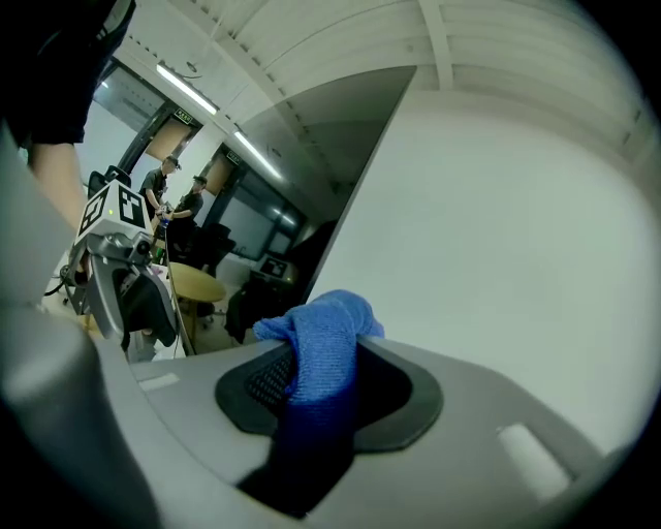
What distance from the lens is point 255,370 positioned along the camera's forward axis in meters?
0.062

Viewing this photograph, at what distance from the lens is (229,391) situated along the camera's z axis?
0.048 meters

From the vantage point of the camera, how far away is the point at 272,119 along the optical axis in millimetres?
1815

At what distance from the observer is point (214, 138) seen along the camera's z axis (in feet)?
6.916

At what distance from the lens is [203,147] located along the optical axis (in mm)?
2044
